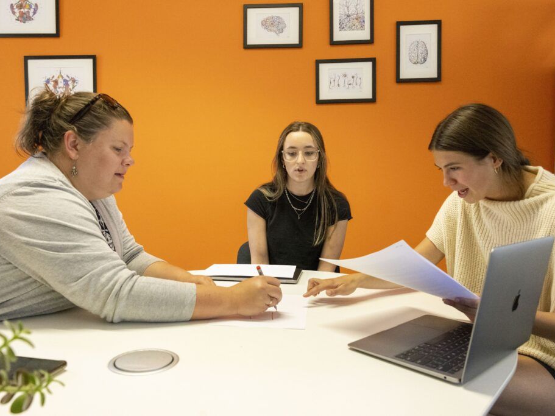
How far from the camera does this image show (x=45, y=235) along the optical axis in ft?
3.07

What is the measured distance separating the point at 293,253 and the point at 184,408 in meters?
1.46

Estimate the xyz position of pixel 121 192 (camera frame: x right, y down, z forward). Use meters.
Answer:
(-1.03, -0.10, 2.83)

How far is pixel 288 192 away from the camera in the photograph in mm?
2161

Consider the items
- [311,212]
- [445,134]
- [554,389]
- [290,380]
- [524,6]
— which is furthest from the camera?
[524,6]

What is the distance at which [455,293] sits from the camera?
92 cm

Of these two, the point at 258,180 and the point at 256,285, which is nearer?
the point at 256,285

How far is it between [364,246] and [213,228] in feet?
3.27

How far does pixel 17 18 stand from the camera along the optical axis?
2760 millimetres

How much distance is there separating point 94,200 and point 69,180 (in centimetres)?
16

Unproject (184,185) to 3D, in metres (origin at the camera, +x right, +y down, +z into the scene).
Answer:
(-0.61, -0.15, 2.81)

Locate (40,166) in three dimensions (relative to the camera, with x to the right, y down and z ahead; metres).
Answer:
(-0.60, -0.10, 1.08)

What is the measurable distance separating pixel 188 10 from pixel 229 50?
0.36 meters

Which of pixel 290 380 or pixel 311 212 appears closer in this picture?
pixel 290 380

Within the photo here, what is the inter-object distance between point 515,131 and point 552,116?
0.23 metres

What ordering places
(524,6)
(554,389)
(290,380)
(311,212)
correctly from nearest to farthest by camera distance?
(290,380), (554,389), (311,212), (524,6)

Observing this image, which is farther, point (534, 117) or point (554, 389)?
point (534, 117)

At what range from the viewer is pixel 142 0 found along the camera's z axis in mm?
2735

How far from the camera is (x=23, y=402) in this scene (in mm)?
304

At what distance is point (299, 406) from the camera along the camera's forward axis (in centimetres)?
65

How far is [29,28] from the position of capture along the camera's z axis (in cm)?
276

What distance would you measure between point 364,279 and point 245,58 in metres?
1.87

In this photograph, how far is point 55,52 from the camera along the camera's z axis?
9.13 ft
